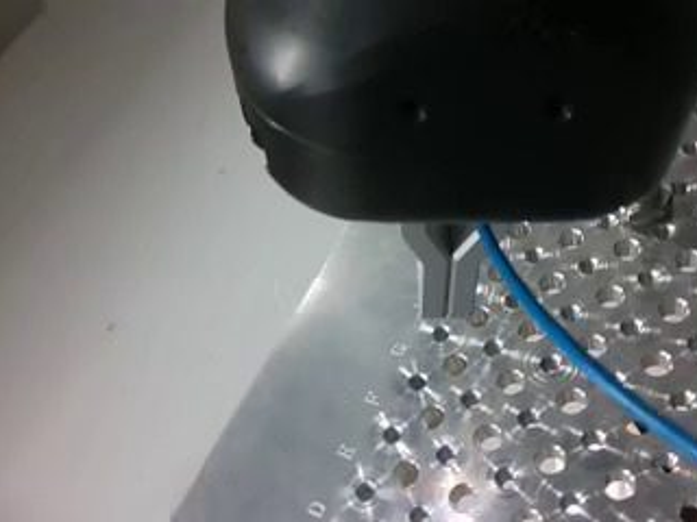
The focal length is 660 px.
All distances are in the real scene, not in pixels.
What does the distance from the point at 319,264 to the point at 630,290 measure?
0.403 ft

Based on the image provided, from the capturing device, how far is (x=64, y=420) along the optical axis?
0.914 feet

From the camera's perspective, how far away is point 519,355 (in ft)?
0.715

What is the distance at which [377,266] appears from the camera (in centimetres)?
26.4

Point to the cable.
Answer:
(600, 381)

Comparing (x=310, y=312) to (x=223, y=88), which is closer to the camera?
(x=310, y=312)

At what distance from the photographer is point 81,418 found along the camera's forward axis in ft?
0.905

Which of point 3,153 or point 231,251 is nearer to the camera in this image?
point 231,251

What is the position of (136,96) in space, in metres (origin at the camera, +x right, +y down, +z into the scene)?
(-0.127, -0.099, 0.413)

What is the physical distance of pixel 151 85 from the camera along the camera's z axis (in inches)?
16.25

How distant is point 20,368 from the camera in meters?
0.308

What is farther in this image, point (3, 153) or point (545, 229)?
point (3, 153)

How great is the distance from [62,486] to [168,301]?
0.084 metres

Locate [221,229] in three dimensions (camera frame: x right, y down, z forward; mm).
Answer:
(-59, -15, 312)

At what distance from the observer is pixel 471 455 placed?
204mm

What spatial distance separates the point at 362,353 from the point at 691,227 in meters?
0.124

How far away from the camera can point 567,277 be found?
0.751 feet

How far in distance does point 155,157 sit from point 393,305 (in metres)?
0.182
